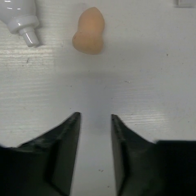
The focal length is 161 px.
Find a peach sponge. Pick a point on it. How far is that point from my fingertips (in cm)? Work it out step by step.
Where the fingertips would meet: at (94, 117), depth ≈ 14.9 cm
Peach sponge: at (89, 30), depth ≈ 18.6 cm
Forward = object depth - fingertip depth = 18.6 - 14.9 = 3.7 cm
Right of the fingertips ≈ -0.8 cm
Down from the fingertips ≈ -9.7 cm
Total distance = sqrt(forward^2 + right^2 + down^2) = sqrt(3.7^2 + (-0.8)^2 + (-9.7)^2) = 10.4 cm
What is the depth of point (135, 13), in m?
0.224
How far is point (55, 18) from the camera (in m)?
0.205
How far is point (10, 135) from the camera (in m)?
0.231
